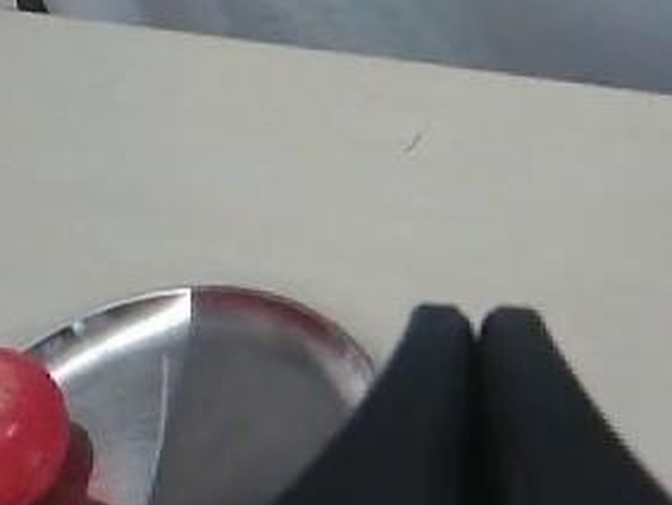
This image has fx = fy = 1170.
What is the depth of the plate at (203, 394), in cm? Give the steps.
True size: about 16.2 cm
Opposite edges: (61, 480), (353, 341)
Apparent size = sqrt((353 - 61)^2 + (480 - 341)^2) = 323 px
Depth = focal length * true size / apparent size = 1170 * 16.2 / 323 = 58.7 cm
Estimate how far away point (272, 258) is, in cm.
69.2
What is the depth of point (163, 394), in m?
0.627
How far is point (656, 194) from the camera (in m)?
0.683
